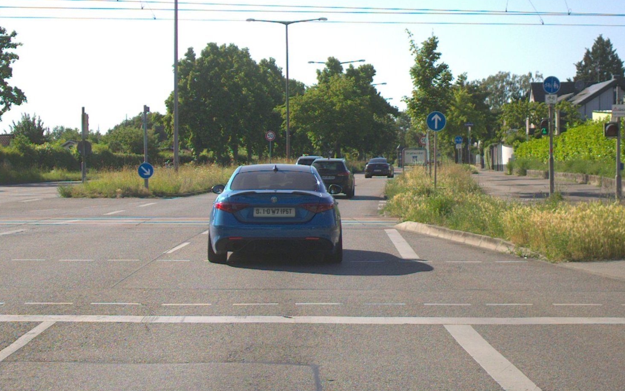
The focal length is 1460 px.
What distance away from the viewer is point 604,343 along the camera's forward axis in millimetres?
12074

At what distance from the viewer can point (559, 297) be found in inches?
617

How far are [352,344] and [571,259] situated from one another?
32.7 feet

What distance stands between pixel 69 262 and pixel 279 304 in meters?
6.03

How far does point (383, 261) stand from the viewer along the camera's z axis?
20626 mm

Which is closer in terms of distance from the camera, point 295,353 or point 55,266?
point 295,353

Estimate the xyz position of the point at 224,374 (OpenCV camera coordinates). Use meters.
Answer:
(-0.60, 1.21, 9.92)

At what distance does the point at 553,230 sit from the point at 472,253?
134 cm

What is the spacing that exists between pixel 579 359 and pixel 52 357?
397cm

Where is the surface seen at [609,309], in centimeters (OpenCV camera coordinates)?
(297, 114, 1468)

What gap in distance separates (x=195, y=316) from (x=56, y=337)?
1.93 m

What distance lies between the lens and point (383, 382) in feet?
32.0

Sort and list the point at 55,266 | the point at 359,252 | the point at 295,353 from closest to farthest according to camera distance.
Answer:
1. the point at 295,353
2. the point at 55,266
3. the point at 359,252

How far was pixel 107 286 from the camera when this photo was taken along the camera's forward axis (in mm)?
16444

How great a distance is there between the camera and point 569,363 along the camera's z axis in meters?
10.9

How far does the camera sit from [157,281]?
17.1 m

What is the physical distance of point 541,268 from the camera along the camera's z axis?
64.9ft

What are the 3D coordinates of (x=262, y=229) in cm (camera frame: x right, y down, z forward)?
(-66, 44, 1912)

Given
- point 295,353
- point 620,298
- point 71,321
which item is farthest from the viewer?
point 620,298

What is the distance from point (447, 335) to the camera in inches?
492

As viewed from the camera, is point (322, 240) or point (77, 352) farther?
point (322, 240)

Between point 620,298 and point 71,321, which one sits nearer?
point 71,321

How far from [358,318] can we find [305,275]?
14.8ft
